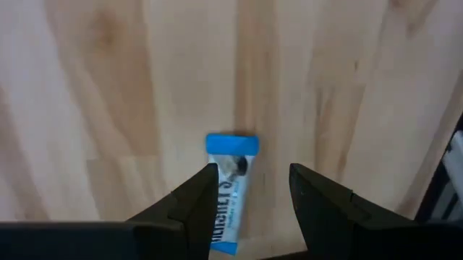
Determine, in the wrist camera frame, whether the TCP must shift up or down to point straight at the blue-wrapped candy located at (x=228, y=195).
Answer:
Shift down, then it points at the blue-wrapped candy located at (x=228, y=195).
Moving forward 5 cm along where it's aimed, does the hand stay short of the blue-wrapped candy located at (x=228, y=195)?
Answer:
no
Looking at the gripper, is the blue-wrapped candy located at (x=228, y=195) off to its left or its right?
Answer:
Easy: left.
